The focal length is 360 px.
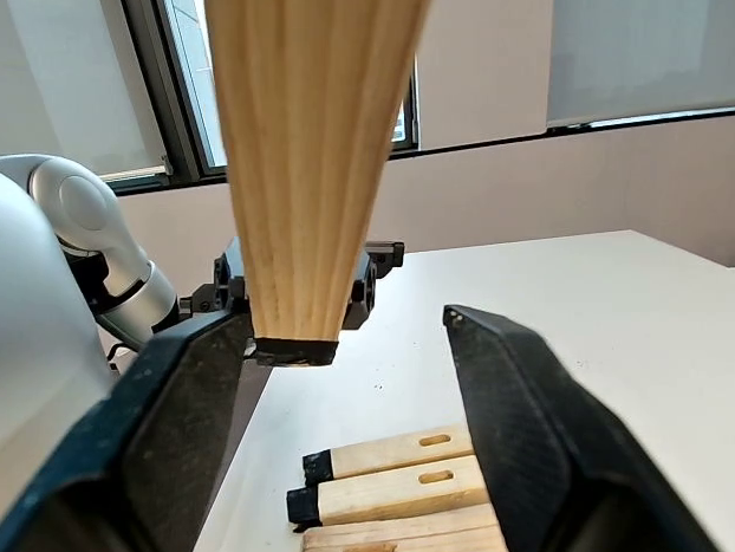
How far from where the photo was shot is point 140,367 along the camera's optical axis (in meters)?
0.066

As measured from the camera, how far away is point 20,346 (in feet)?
0.621

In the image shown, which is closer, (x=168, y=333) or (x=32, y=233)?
(x=168, y=333)

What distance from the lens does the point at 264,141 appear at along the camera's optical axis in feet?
0.245

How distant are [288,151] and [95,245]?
295 millimetres

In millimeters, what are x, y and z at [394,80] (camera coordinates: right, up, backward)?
(5, 35, -67)

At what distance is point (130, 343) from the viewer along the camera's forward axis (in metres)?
0.348

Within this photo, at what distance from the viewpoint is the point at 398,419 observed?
385mm

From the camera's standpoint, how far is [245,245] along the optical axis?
9.5 cm

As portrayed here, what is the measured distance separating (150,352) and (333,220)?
0.159ft

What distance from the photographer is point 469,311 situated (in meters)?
0.093

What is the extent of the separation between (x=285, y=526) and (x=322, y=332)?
25.7cm

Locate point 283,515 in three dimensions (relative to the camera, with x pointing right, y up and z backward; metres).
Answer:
(-0.072, -0.206, -0.297)

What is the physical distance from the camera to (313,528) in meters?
0.269

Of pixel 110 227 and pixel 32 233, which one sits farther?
pixel 110 227

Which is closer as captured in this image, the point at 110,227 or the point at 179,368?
the point at 179,368

